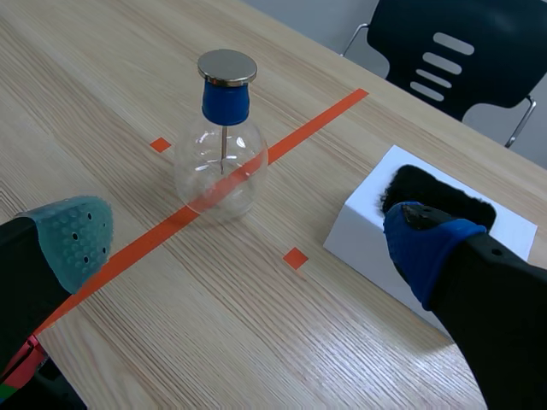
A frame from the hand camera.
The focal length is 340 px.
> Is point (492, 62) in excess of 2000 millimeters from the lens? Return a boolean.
False
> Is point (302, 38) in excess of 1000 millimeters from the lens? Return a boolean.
False
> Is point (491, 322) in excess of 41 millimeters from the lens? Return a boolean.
True
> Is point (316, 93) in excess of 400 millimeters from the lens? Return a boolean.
True
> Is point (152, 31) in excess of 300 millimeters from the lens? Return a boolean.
True
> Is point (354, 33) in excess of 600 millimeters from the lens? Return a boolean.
True
